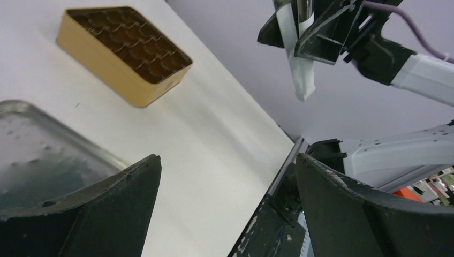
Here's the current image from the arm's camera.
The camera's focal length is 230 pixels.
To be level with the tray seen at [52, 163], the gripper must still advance 0.057 metres.
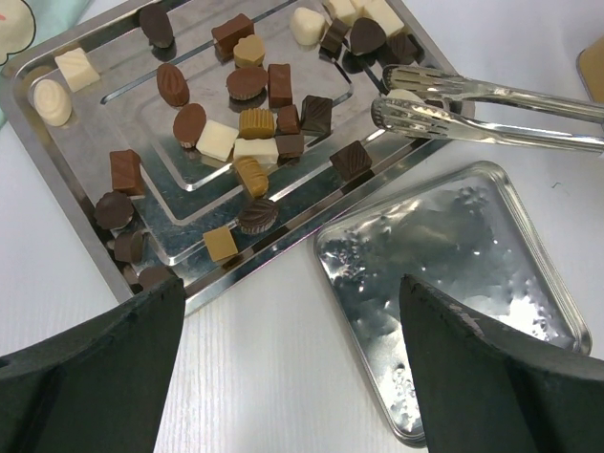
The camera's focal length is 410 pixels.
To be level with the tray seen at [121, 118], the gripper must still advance 0.212 metres.
